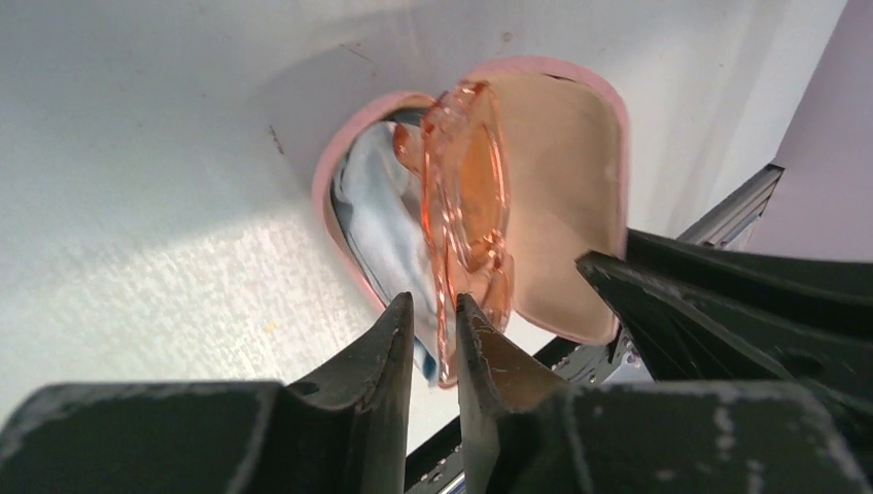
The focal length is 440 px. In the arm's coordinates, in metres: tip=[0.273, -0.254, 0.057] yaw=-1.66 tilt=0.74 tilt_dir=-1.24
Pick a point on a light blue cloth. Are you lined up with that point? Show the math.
Light blue cloth: pixel (377, 189)
Spot straight below the gripper: (382, 260)
Gap right in the image ~ 0.001 m
Gap up in the image ~ 0.028 m
Image right, in the arm's axes = (cos(yaw), sin(yaw)) = (cos(-1.66), sin(-1.66)) = (-0.089, -0.996)
Image up, in the arm's axes = (-sin(yaw), cos(yaw)) = (0.996, -0.089)
Move = gap right * image right + gap up * image up = 0.001 * (-0.089, -0.996) + 0.028 * (0.996, -0.089) = (0.028, -0.003) m
New position = tip + move = (0.273, -0.254) + (0.028, -0.003) = (0.301, -0.257) m
Length of the move = sqrt(0.028**2 + (-0.003)**2) = 0.028 m
Lined up (within 0.02 m)? 0.028 >= 0.02, so no
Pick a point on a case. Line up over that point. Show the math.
Case: pixel (511, 151)
Spot straight below the gripper: (382, 260)
Gap right in the image ~ 0.051 m
Gap up in the image ~ 0.035 m
Image right, in the arm's axes = (cos(yaw), sin(yaw)) = (cos(-1.66), sin(-1.66)) = (-0.089, -0.996)
Image up, in the arm's axes = (-sin(yaw), cos(yaw)) = (0.996, -0.089)
Move = gap right * image right + gap up * image up = 0.051 * (-0.089, -0.996) + 0.035 * (0.996, -0.089) = (0.030, -0.054) m
New position = tip + move = (0.273, -0.254) + (0.030, -0.054) = (0.303, -0.308) m
Length of the move = sqrt(0.030**2 + (-0.054)**2) = 0.062 m
Lined up to begin with (within 0.02 m)? 0.062 >= 0.02, so no
